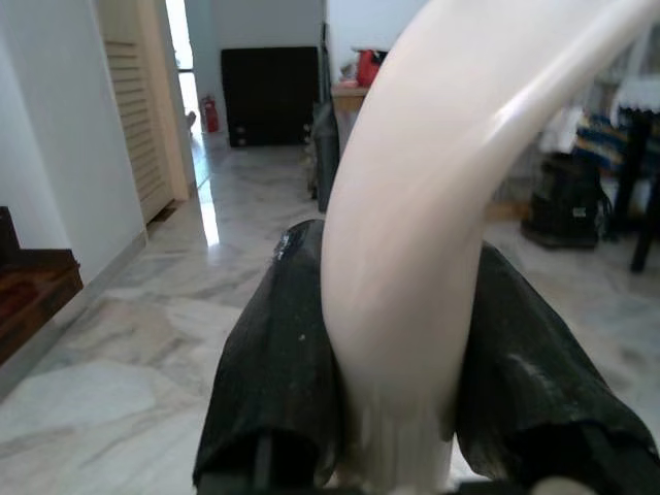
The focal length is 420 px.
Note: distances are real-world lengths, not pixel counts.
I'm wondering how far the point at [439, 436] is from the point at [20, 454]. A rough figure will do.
About 1.24 m.

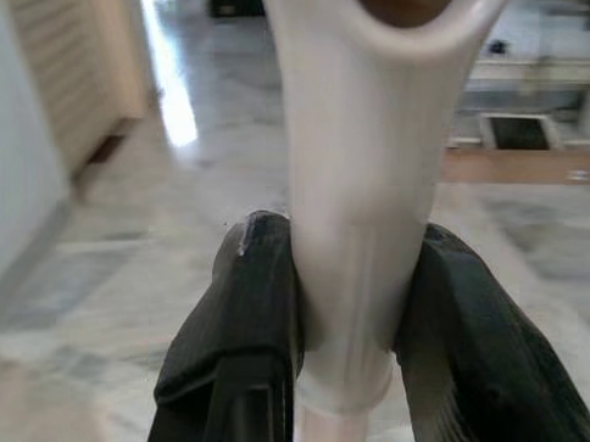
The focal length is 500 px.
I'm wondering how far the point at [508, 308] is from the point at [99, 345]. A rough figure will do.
About 1.09 m.

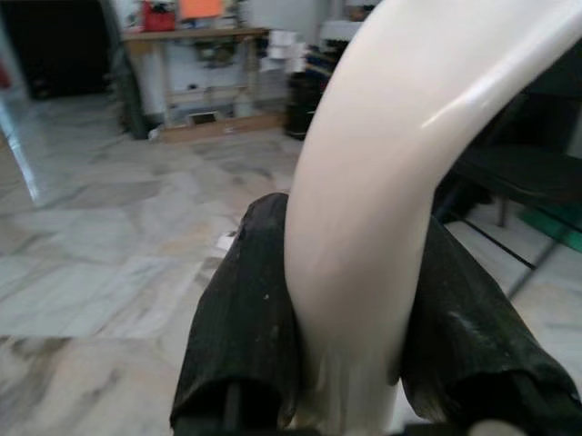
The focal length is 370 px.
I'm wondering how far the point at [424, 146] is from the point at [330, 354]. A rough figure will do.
About 0.04 m.

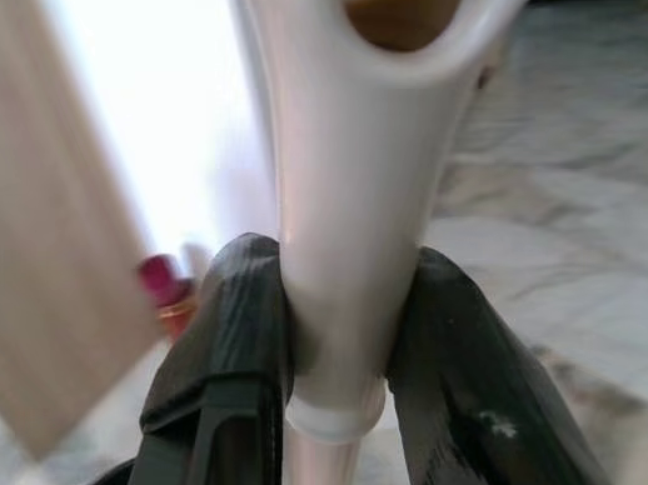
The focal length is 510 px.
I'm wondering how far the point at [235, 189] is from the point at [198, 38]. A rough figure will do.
About 0.27 m.

